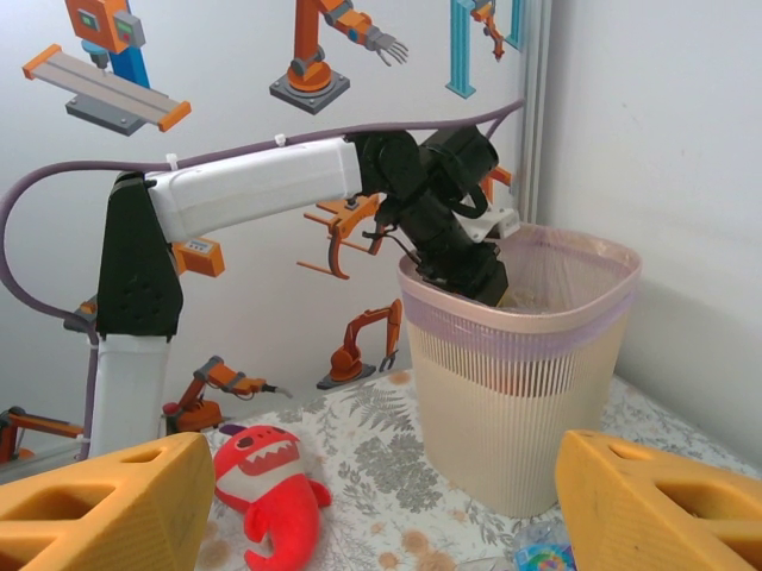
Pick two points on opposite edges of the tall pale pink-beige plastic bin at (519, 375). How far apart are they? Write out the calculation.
Physical size ≈ 37.0 cm
Edge pixels: (462, 488), (531, 225)
Size in the image = √((531 - 462)² + (488 - 225)²) = 272 px
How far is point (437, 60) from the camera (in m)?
0.773
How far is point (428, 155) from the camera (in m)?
0.457
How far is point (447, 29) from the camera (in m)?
0.760
